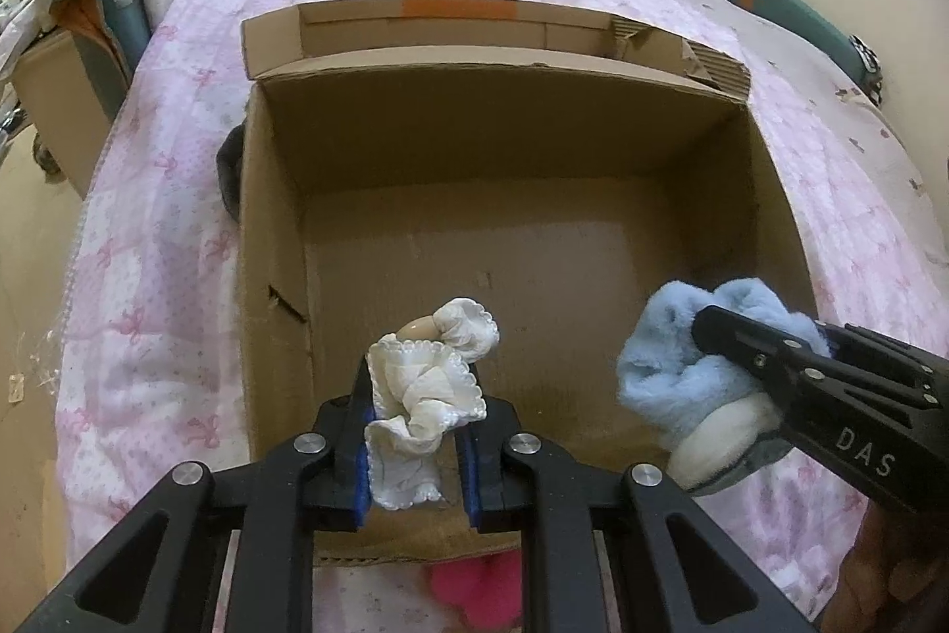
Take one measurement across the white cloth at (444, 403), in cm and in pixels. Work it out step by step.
Actual size: about 2.5 cm
Opposite edges: (373, 402), (485, 405)
Size in pixels = sqrt((485 - 373)^2 + (405 - 402)^2) = 112 px
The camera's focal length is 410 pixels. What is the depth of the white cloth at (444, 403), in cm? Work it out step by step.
Distance from the camera = focal length * actual size / size in pixels = 410 * 2.5 / 112 = 9.2 cm
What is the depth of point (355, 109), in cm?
17.4
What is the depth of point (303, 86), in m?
0.155
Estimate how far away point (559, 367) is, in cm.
21.8
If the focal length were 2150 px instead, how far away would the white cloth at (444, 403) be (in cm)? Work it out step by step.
Distance from the camera = focal length * actual size / size in pixels = 2150 * 2.5 / 112 = 48.0 cm
